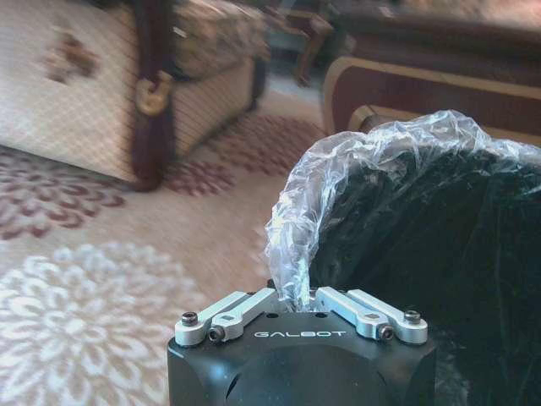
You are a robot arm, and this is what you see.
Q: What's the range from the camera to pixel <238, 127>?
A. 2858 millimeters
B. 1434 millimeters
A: B.
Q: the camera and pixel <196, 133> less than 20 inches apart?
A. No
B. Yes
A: A.
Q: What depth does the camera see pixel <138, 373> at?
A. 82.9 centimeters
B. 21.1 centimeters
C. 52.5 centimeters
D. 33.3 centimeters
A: C.
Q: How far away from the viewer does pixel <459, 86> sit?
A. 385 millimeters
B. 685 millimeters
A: B.
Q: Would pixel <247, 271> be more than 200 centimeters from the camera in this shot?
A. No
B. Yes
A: A.
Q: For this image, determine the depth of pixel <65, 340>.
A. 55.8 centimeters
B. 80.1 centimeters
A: A.
